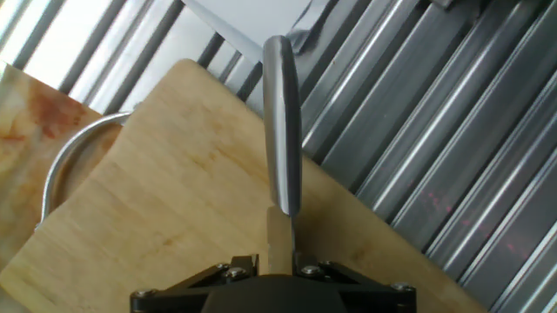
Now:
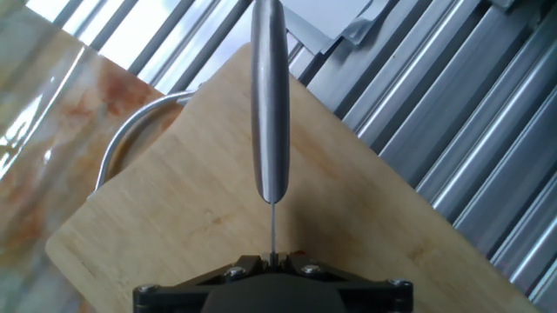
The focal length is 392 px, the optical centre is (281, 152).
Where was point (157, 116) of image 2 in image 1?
[95, 139]
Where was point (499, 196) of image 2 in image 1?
[434, 194]
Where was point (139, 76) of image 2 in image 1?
[71, 96]
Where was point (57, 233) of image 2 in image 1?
[9, 265]
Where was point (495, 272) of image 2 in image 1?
[430, 266]
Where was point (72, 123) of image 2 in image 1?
[7, 150]
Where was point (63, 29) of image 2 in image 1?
out of view
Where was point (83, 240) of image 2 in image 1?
[36, 270]
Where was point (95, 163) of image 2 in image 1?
[37, 188]
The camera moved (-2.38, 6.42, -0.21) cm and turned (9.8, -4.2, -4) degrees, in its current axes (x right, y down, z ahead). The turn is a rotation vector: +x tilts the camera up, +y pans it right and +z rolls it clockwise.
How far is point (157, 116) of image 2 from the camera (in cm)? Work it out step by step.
Same point in image 1: (95, 139)
Lens distortion: small
With the camera's turn undone = (95, 139) rotated by (-9.8, 4.2, 4) degrees = (127, 194)
Shift in y = 194 − 116 = 78 px
Pixels from centre = 194 − 152 = 42 px
Depth = (focal length × move down − pixels from centre × move ahead) ÷ shift = (392 × 6.42 − 42 × (-0.21)) ÷ 78 = (2516.64 − (-8.82)) ÷ 78 = 2525.46 ÷ 78 = 32.4 cm
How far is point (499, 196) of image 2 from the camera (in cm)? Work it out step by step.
Same point in image 1: (434, 194)
Lens distortion: small
With the camera's turn undone = (434, 194) rotated by (-9.8, 4.2, 4) degrees = (469, 279)
Shift in y = 279 − 196 = 83 px
Pixels from centre = 279 − 152 = 127 px
Depth = (focal length × move down − pixels from centre × move ahead) ÷ shift = (392 × 6.42 − 127 × (-0.21)) ÷ 83 = (2516.64 − (-26.67)) ÷ 83 = 2543.31 ÷ 83 = 30.6 cm
